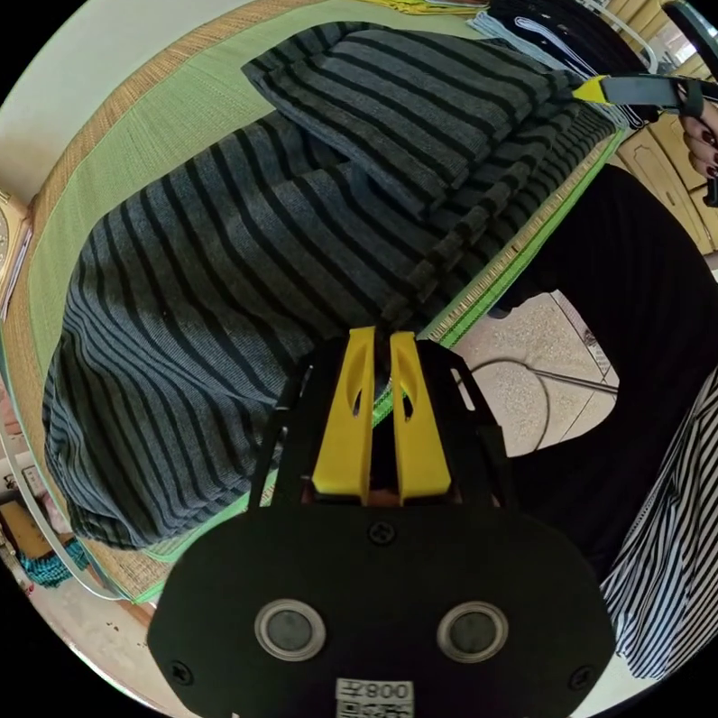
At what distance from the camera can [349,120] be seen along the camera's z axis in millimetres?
152

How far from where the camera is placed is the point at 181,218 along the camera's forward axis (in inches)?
6.36

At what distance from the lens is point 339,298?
0.18m

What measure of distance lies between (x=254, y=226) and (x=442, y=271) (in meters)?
0.15

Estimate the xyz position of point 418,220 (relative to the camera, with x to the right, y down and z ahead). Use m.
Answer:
(0.047, -0.110, 0.179)

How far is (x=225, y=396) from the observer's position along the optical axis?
17.9 cm

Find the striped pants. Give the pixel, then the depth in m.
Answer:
(216, 262), 0.171 m

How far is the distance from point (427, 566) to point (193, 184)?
0.887 feet

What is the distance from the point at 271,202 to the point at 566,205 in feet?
1.02

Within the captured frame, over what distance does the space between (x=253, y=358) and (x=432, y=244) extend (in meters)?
0.15

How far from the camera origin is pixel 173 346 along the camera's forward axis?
0.15 m

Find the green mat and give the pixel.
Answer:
(154, 126)

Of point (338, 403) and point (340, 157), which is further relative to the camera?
point (340, 157)

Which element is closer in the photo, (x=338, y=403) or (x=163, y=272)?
(x=338, y=403)

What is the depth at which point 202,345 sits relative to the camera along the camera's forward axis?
0.15 metres

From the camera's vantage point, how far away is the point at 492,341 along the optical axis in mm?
764

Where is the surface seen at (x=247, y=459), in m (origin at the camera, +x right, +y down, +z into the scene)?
(-0.085, 0.076, 0.175)

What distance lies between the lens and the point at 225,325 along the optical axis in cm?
15.2
